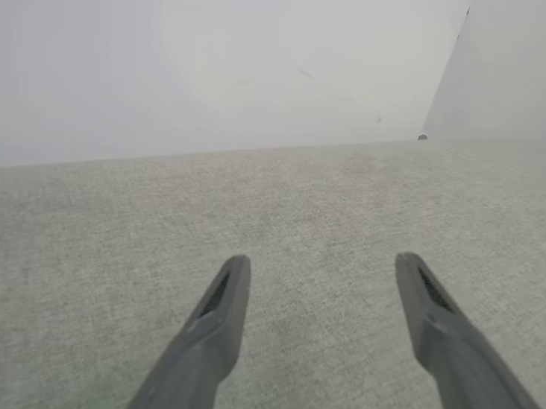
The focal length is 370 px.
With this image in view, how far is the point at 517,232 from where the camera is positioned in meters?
0.22

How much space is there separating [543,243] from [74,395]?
0.25 meters

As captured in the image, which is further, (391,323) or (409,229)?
(409,229)

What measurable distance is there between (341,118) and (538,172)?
10.75 inches

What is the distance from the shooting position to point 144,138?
0.42 m

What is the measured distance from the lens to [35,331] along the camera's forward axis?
13.7 cm

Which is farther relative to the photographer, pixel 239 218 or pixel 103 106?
pixel 103 106

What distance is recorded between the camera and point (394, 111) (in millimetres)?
554

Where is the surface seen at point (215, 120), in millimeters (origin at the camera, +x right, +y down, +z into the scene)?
(-65, -99, 444)

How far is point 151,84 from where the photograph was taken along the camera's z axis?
1.262 ft

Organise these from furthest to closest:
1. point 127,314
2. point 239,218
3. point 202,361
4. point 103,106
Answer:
point 103,106, point 239,218, point 127,314, point 202,361

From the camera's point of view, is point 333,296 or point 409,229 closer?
point 333,296

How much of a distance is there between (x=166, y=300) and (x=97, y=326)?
25mm

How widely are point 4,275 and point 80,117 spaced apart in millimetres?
255

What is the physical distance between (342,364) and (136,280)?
0.09 meters

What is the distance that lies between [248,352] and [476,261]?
0.13m

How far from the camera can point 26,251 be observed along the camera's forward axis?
0.17m

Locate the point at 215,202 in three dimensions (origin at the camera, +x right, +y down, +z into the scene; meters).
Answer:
(-0.032, -0.001, 0.212)

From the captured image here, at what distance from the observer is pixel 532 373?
0.444ft

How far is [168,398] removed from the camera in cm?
6.6

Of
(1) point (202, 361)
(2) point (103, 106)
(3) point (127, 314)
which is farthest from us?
(2) point (103, 106)

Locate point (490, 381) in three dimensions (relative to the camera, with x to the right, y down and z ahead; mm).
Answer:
(38, 31, 59)

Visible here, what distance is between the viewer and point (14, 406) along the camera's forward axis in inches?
4.55
